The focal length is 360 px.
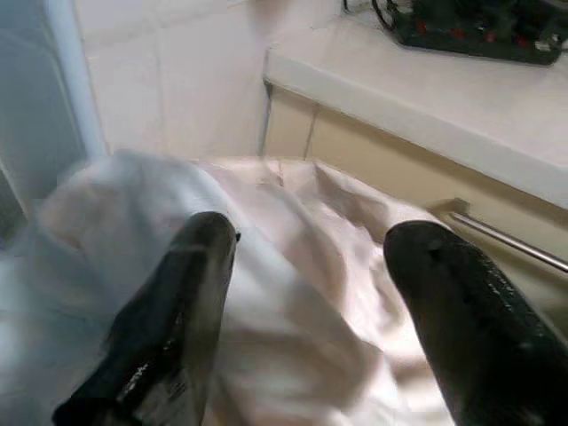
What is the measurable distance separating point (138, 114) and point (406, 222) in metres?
0.232

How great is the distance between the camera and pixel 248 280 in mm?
104

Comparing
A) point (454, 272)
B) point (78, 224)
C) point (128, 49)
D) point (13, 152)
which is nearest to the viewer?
point (454, 272)

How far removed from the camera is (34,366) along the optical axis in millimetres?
150

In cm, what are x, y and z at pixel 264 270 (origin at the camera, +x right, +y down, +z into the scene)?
(-0.5, 1.8, 10.5)

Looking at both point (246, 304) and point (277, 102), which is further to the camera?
point (277, 102)

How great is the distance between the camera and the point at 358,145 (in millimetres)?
391

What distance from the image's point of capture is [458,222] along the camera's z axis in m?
0.379

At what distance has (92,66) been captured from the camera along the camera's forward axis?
0.707 feet

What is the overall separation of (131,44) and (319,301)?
0.213m

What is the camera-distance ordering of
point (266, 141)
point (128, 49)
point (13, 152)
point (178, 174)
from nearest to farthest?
point (178, 174) → point (128, 49) → point (13, 152) → point (266, 141)

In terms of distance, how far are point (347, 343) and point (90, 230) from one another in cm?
12.6

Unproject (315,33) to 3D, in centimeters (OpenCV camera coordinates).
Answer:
(4.4, -21.4, 43.5)

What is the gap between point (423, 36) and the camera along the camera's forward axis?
45.0 cm

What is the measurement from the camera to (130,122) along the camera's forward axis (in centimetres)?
26.5

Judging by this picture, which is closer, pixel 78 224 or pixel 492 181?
pixel 78 224

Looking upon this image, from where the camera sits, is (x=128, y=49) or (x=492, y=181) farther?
(x=492, y=181)

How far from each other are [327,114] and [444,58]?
205mm

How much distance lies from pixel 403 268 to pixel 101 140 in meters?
0.233

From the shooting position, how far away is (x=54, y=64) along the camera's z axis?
0.205 metres

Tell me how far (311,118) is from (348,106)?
0.157 ft

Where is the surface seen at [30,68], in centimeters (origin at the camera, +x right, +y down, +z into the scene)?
(-15.1, -8.4, 21.6)

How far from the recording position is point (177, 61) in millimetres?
275
